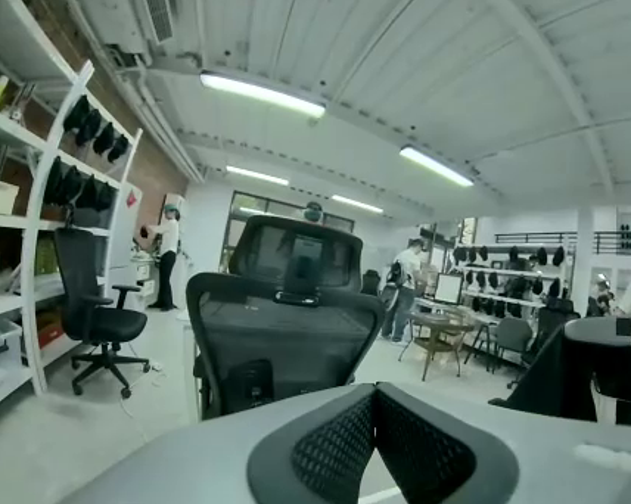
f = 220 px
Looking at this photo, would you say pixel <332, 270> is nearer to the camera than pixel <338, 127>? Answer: Yes
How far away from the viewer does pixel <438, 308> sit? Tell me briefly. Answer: Somewhere near 2.98 m.
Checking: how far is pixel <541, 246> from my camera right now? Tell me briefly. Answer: That's 2.06 m.
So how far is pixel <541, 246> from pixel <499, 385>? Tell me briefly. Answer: I'd say 2.00 m.
